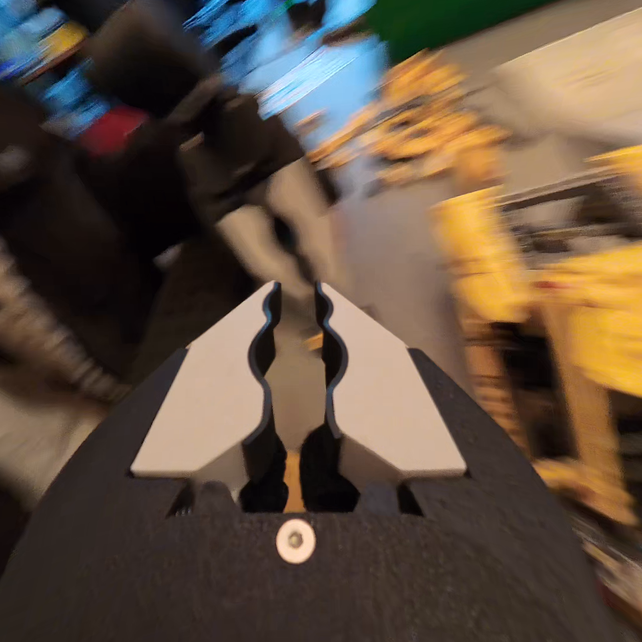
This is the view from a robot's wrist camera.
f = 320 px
The camera is separated from point (542,251) by 19 cm.
distance from point (567,191) to point (596,475) is roughly 15 cm
The camera sees point (596,475) at a depth of 12 cm.
Of point (137,243) and point (504,380), nearest the camera position is point (504,380).
Relative to the camera, point (567,191) sits at a depth of 19 cm.
The estimated distance from point (137,243) to point (504,380) is 36 cm.
Relative to the camera, point (475,165) is deeper than point (498,263) by 8 cm.
